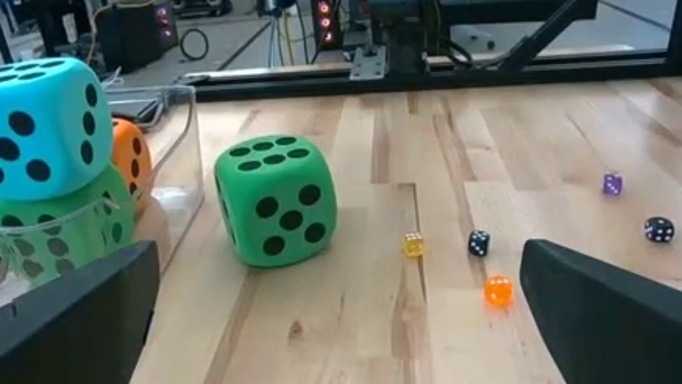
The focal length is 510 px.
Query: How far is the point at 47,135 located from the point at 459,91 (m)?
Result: I get 0.549 metres.
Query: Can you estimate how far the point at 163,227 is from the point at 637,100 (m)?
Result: Close to 0.568 metres.
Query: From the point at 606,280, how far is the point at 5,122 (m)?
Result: I'd say 0.330 metres.
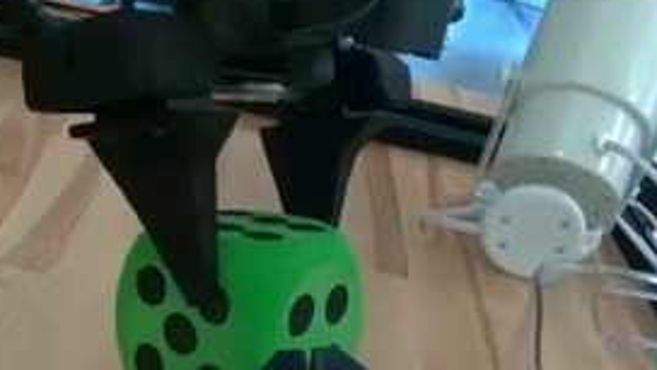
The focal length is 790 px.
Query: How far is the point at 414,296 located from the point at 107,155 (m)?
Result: I get 0.287 metres.
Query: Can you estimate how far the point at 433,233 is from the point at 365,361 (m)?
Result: Close to 0.173 metres.
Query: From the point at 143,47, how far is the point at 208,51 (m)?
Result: I'd say 0.028 metres.
